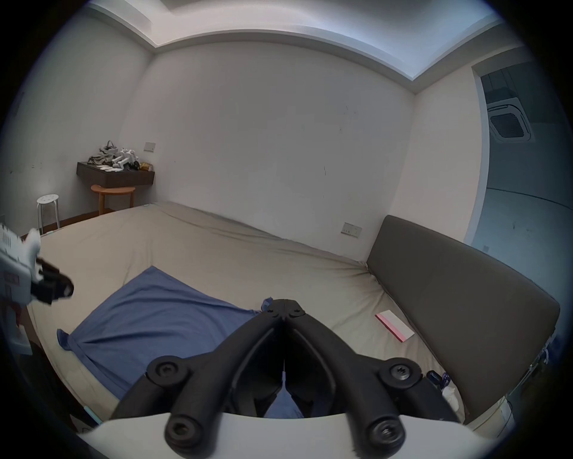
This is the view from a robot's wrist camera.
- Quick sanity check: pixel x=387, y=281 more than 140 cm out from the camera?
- nope
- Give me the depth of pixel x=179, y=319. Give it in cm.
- The depth is 40.0 cm.
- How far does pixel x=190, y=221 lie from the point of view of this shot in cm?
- The depth is 111.8 cm.
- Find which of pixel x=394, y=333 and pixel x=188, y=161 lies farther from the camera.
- That would be pixel x=188, y=161.
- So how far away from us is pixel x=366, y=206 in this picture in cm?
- That's 136.1 cm.
